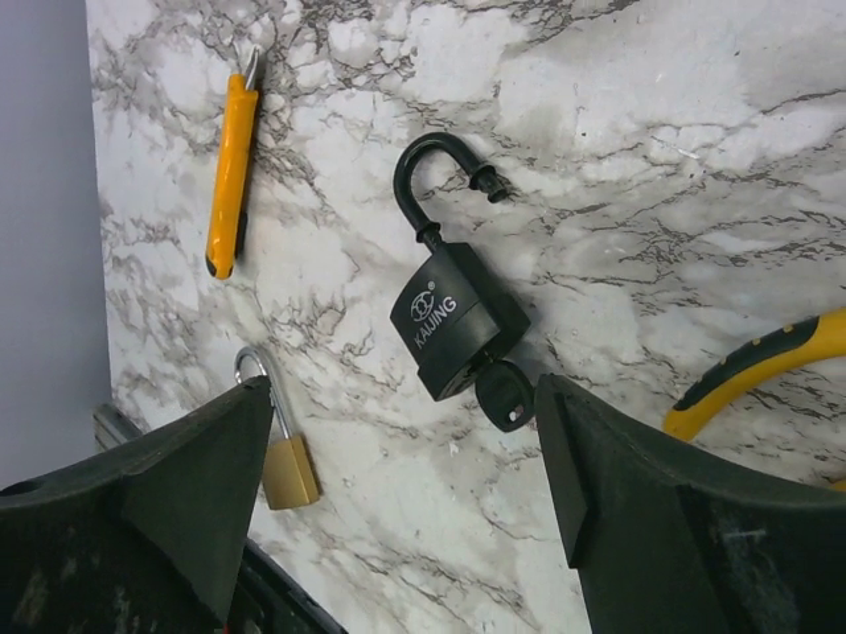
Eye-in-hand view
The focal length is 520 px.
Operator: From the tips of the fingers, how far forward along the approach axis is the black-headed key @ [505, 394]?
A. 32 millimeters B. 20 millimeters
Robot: A
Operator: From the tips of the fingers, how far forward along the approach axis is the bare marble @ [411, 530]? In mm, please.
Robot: 17 millimeters.
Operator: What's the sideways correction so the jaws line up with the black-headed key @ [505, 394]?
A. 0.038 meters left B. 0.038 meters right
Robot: B
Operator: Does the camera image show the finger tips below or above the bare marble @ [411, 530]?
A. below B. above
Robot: B
